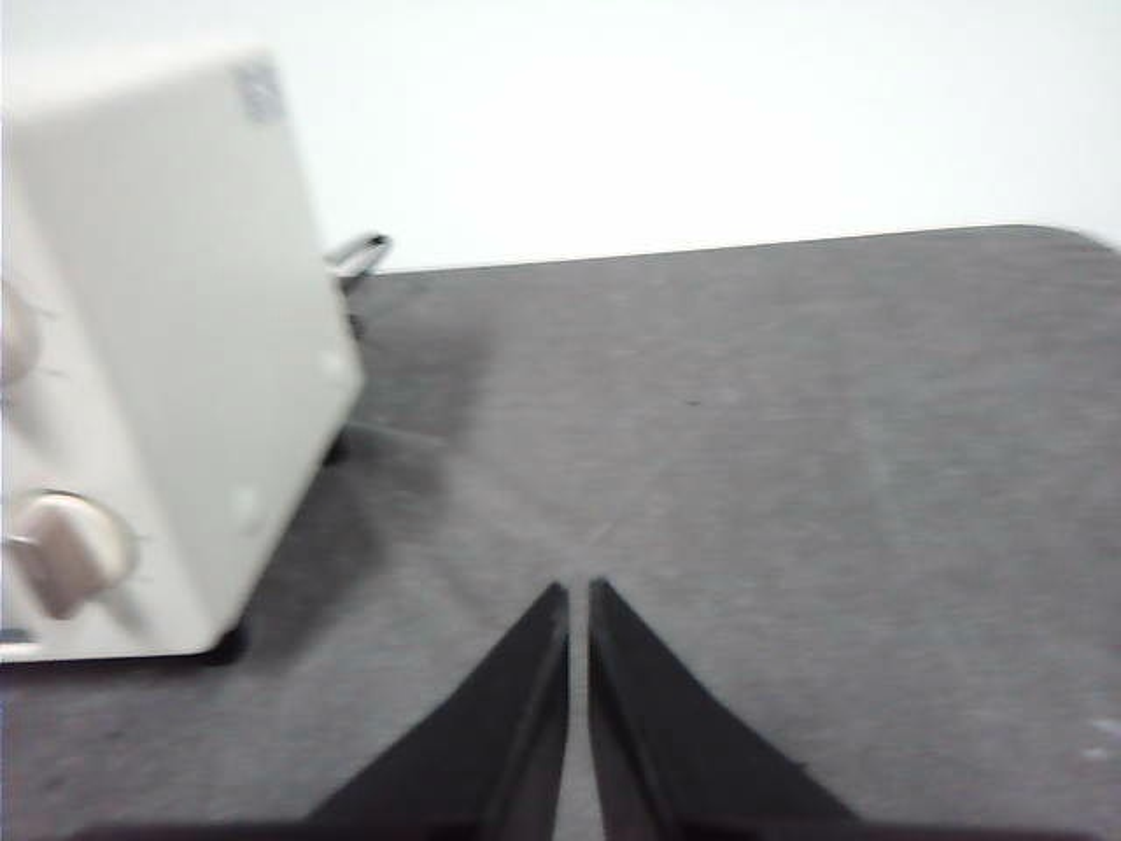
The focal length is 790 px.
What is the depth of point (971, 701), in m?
0.261
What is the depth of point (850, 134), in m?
0.628
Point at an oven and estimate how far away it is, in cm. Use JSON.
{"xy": [158, 353], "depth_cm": 23.8}
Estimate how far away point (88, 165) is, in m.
0.212
